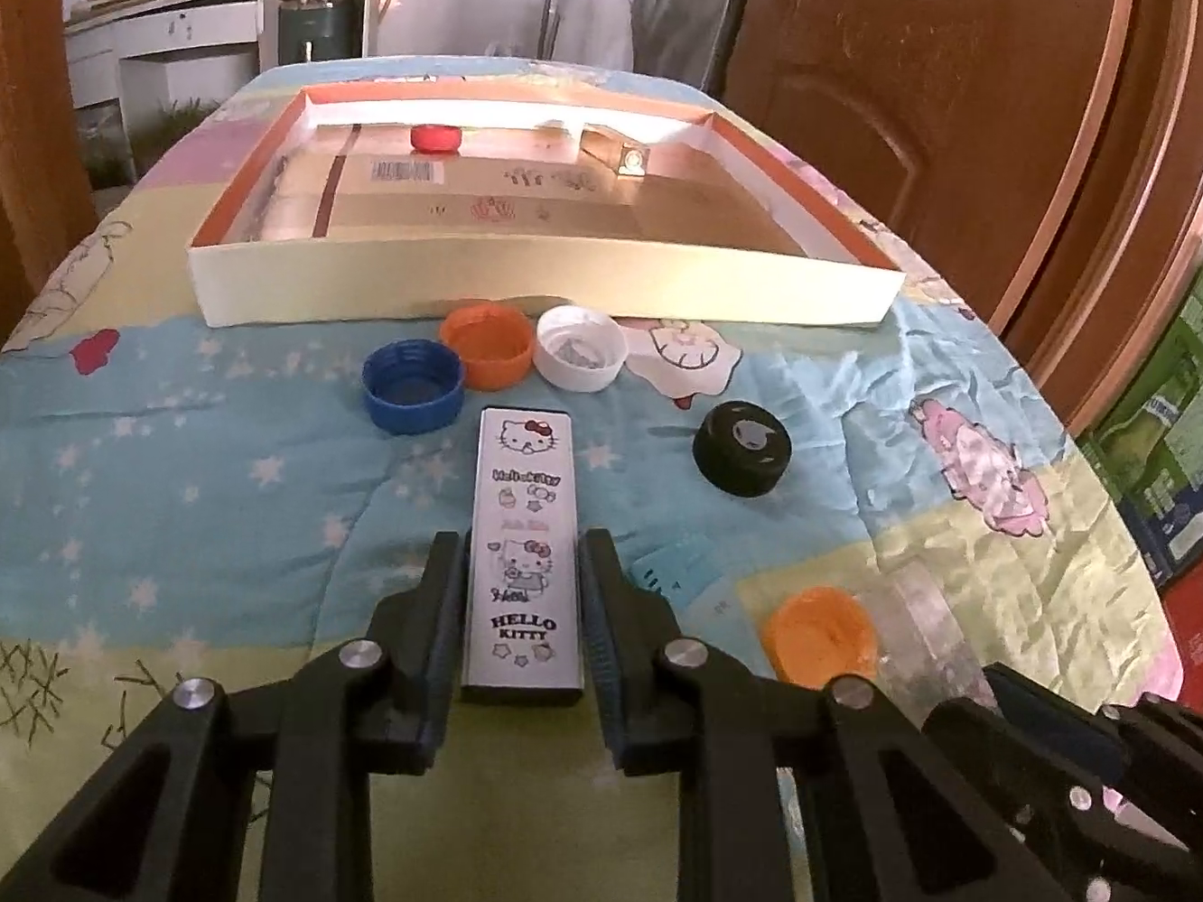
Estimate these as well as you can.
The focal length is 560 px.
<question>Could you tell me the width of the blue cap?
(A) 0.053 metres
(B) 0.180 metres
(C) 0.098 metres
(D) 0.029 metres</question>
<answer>(D)</answer>
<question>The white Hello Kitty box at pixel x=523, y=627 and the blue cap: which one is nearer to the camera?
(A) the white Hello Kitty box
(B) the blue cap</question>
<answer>(A)</answer>
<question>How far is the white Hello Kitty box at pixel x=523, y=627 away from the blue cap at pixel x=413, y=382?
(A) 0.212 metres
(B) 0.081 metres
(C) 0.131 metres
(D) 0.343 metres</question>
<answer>(B)</answer>
